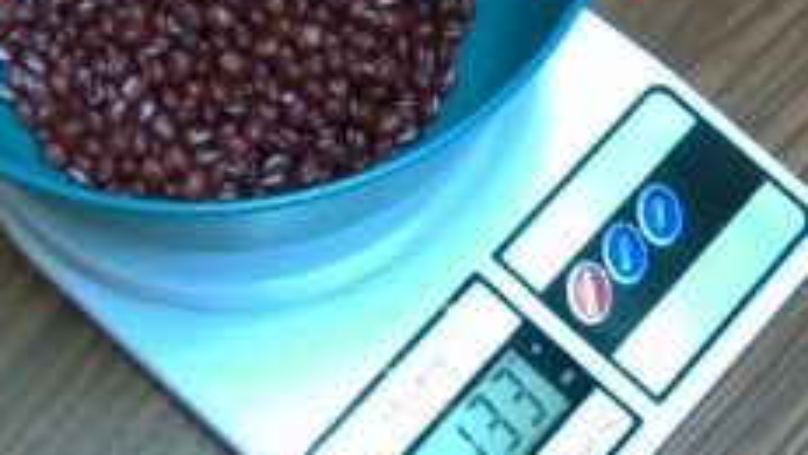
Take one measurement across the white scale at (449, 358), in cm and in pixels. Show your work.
Actual size: about 15.0 cm
Edge pixels: (214, 428), (597, 20)
Size in pixels = sqrt((597 - 214)^2 + (428 - 20)^2) = 560 px
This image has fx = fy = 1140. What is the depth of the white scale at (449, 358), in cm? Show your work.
Distance = focal length * actual size / size in pixels = 1140 * 15.0 / 560 = 30.5 cm
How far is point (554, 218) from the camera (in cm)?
29.0
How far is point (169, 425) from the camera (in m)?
0.301
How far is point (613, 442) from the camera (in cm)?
27.8
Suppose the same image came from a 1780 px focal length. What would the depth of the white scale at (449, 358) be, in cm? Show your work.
Distance = focal length * actual size / size in pixels = 1780 * 15.0 / 560 = 47.7 cm
